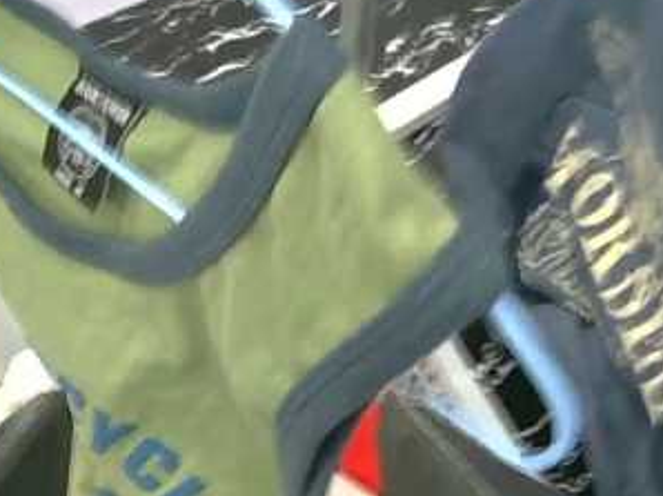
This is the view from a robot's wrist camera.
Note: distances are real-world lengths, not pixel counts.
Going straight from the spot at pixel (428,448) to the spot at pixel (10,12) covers 26 cm.
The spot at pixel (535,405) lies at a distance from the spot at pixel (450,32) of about 42 cm.
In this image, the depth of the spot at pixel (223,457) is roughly 34 cm.
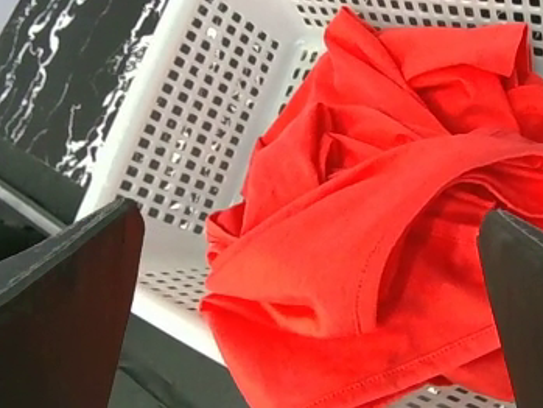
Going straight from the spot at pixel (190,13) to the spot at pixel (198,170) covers 11 cm.
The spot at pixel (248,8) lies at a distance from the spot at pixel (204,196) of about 14 cm.
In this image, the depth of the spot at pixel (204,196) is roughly 46 cm.
